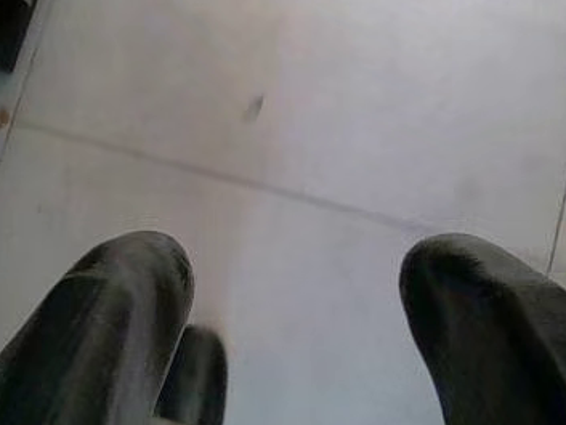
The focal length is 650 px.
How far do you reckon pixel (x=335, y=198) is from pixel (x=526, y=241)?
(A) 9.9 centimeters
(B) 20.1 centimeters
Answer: (B)
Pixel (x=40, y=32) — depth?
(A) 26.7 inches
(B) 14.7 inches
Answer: (A)
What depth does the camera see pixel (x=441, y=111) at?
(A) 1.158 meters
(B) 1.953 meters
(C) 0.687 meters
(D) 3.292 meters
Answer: (C)
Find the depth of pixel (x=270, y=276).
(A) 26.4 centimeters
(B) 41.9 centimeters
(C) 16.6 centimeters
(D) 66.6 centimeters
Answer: (D)
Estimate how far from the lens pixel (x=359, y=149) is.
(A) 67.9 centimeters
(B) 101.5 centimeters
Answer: (A)
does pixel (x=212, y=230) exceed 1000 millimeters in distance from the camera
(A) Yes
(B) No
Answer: (B)
